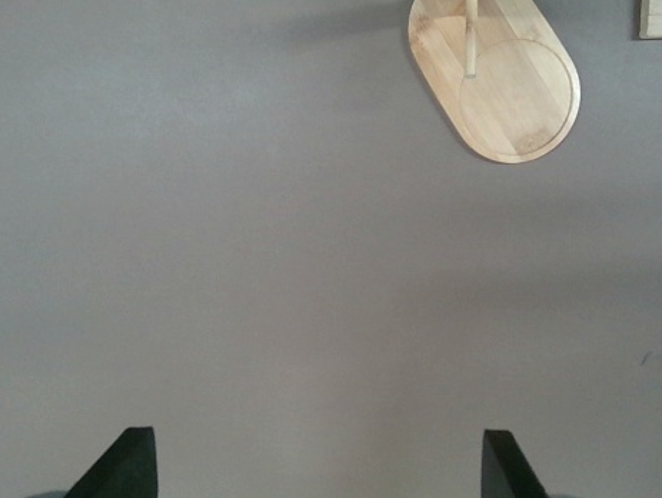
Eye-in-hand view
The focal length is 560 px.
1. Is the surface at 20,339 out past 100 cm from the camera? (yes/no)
no
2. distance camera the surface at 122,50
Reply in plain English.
The z-distance from the camera to the surface at 122,50 is 60.5 cm.
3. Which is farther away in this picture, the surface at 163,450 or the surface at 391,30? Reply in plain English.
In this photo, of the surface at 163,450 and the surface at 391,30, the more distant one is the surface at 163,450.
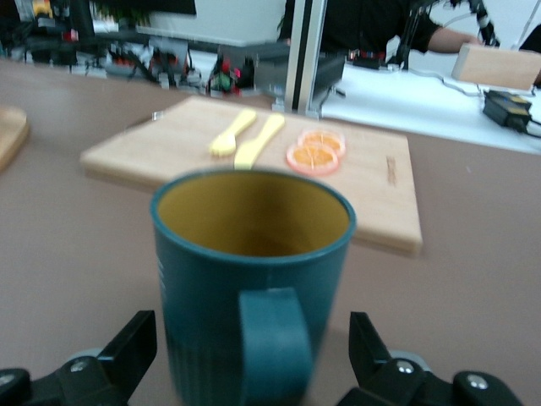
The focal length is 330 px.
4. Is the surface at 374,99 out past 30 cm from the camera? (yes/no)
yes
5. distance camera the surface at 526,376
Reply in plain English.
The z-distance from the camera to the surface at 526,376 is 18.4 cm.
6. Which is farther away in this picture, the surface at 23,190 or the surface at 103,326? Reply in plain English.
In this photo, of the surface at 23,190 and the surface at 103,326, the more distant one is the surface at 23,190.
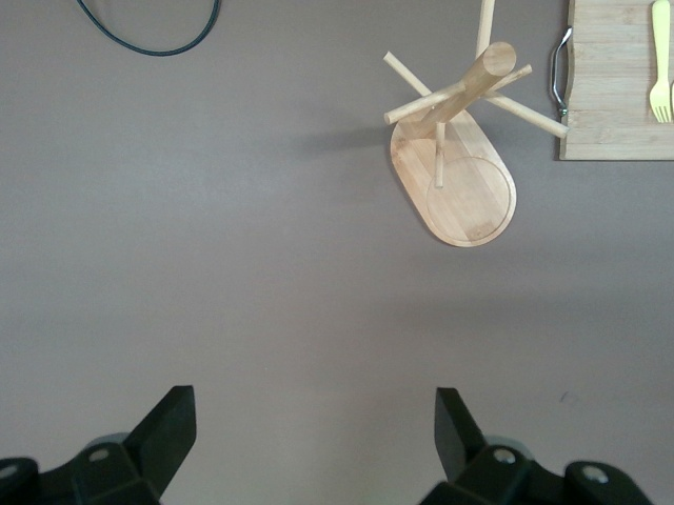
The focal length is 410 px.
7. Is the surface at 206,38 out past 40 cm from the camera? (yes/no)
yes
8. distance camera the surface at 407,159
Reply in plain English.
The z-distance from the camera to the surface at 407,159 is 57.6 cm.
